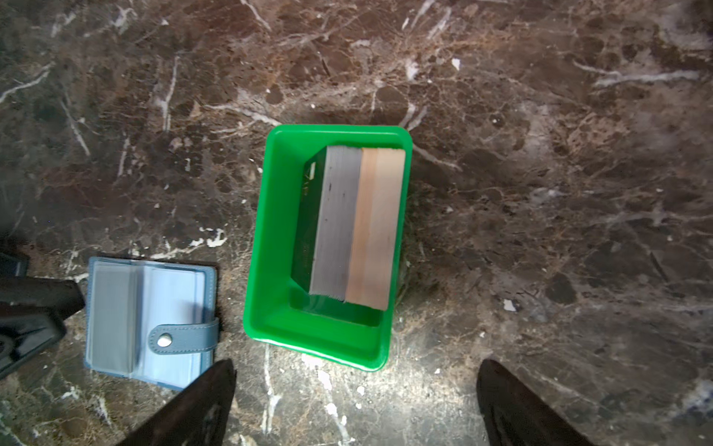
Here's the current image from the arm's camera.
Under 11 inches from my fingertips to the card holder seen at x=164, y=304? Yes or no? yes
Fingertips to the small green tray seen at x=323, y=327: how far? Roughly is fine. Write numbers in words. three inches
